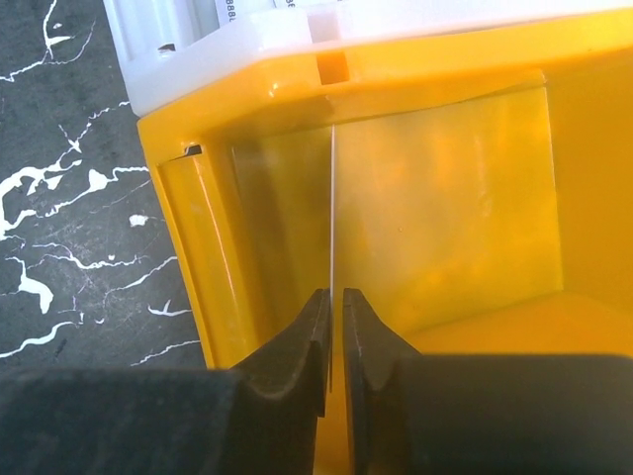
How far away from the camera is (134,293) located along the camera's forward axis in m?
0.180

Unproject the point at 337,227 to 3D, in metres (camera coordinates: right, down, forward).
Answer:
(0.009, -0.004, 0.184)

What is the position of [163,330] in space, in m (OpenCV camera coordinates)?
(-0.064, 0.039, 0.183)

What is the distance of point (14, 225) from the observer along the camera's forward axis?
170 mm

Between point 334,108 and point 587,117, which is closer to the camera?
point 334,108

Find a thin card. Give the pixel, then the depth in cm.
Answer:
(332, 198), 18.2 cm

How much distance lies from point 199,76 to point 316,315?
0.228 feet

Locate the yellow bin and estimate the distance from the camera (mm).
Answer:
[614,148], 159 mm

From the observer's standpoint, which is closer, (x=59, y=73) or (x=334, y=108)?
(x=334, y=108)

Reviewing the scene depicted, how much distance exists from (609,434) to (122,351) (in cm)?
18.4

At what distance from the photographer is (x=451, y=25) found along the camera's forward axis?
10.3 centimetres

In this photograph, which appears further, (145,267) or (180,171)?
(145,267)

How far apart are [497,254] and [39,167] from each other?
0.641 feet

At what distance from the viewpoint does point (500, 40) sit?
0.345 feet

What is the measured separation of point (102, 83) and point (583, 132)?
193 mm

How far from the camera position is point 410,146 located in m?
0.183

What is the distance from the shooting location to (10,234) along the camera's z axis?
170 millimetres

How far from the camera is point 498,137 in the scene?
18.8 centimetres

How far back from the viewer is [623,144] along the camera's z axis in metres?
0.154
